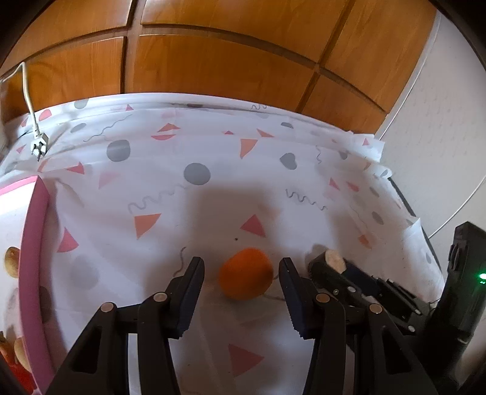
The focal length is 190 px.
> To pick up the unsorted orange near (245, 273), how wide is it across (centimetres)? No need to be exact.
Around 4 centimetres.
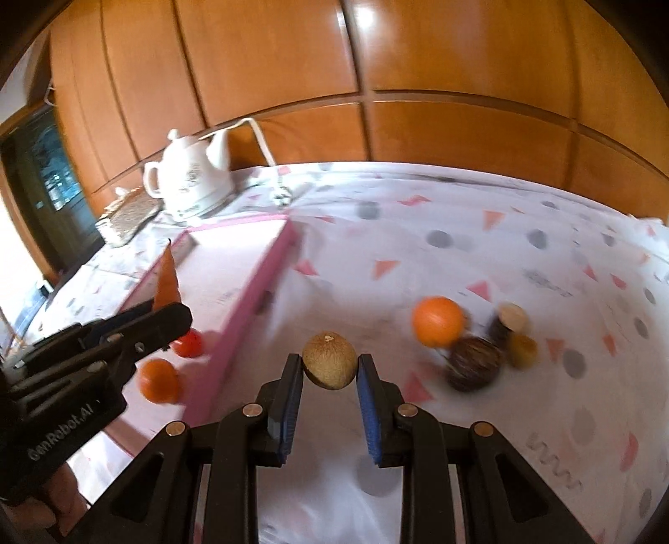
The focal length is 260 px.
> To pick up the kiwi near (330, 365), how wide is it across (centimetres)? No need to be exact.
Around 3 centimetres.
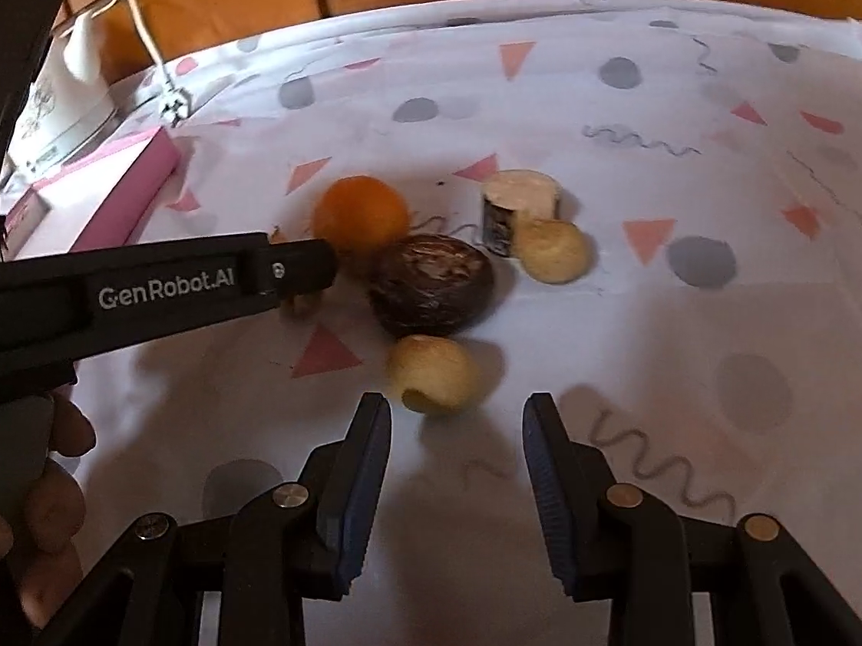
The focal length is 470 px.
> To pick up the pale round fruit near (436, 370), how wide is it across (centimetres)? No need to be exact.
Around 3 centimetres.
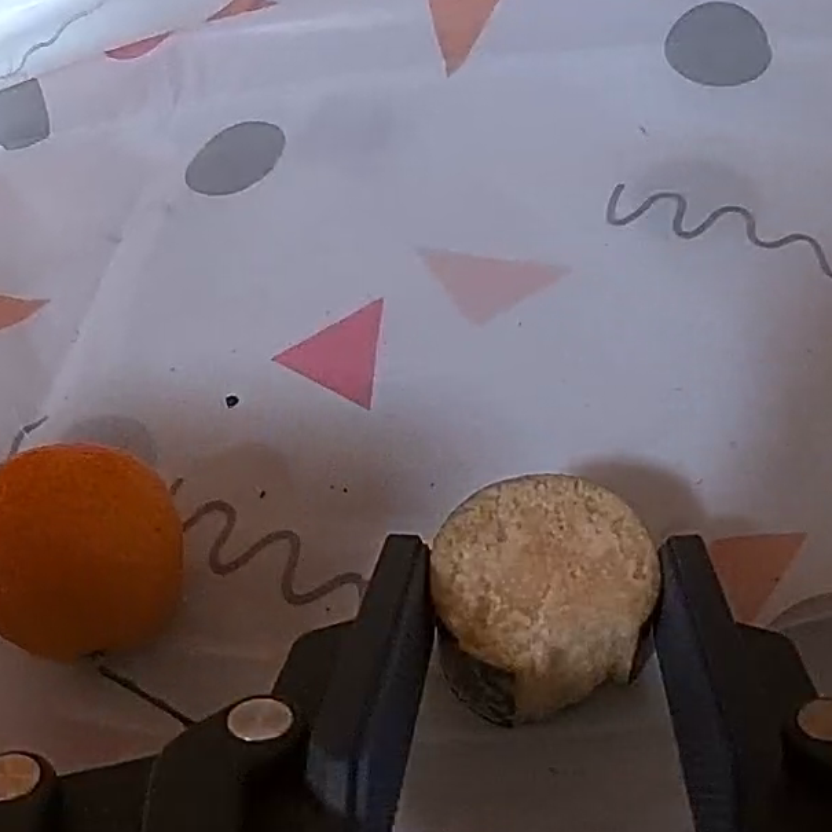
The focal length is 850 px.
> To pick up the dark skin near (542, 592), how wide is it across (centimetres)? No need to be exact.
Around 3 centimetres.
